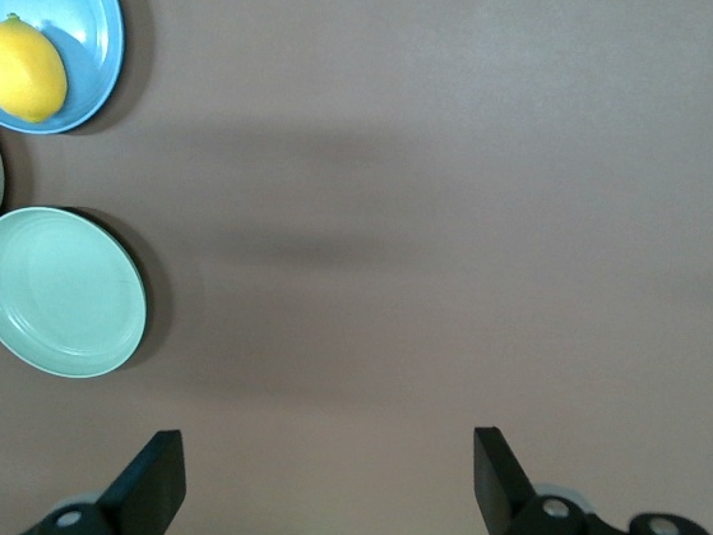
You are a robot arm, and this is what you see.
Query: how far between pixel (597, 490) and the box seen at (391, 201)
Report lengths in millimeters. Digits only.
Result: Not in view
Query: What's the range from the camera to pixel (338, 381)? Report lengths in millimeters. Digits only.
Result: 557
Query: At which pixel can you see the lemon, and how far away, in millimeters?
Result: (23, 69), 424 millimeters
Query: What's the range from the camera to pixel (315, 289)? Report lengths in millimeters. Digits only.
Result: 523
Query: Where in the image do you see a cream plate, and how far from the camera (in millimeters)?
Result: Not in frame
